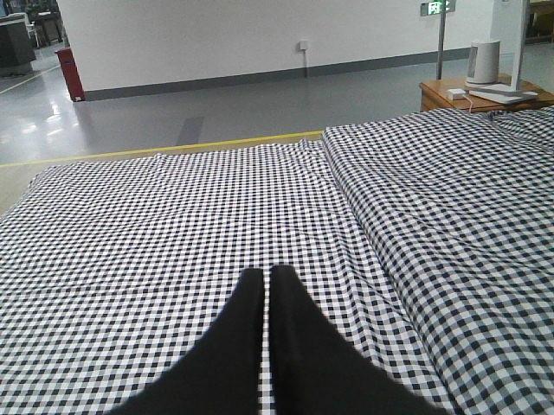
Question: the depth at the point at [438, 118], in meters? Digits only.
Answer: 1.32

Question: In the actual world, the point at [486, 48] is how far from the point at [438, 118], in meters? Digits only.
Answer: 0.72

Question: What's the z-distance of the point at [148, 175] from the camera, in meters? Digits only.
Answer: 1.38

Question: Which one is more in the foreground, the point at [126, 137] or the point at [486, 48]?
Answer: point at [486, 48]

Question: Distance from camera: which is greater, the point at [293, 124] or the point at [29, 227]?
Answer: point at [293, 124]

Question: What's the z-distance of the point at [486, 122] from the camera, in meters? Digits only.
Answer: 1.25

